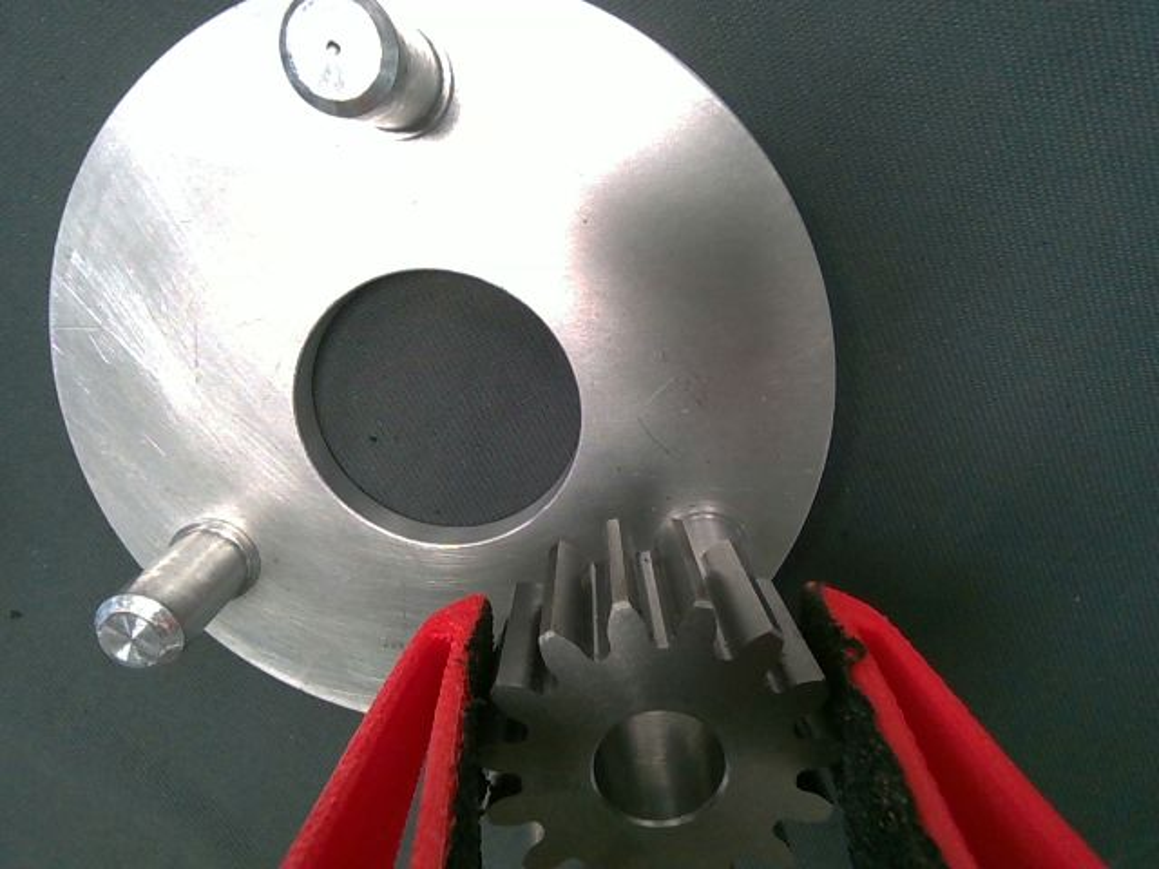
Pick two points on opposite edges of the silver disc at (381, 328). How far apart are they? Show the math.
Physical size ≈ 13.1 cm
Edges: (69, 432), (788, 194)
Size in the image = √((788 - 69)² + (432 - 194)²) = 757 px
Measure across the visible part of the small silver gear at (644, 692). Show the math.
Physical size ≈ 3.9 cm
Edges: (493, 692), (824, 692)
Size in the image = 824 - 493 = 331 px
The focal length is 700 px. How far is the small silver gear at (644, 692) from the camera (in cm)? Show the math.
Distance = focal length · physical size / size in the image = 700 · 3.9 / 331 = 8.2 cm
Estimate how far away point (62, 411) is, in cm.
12.3
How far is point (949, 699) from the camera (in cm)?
7.3
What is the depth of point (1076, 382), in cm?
12.2
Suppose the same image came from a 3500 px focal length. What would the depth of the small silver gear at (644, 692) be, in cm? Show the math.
Distance = focal length · physical size / size in the image = 3500 · 3.9 / 331 = 41.2 cm
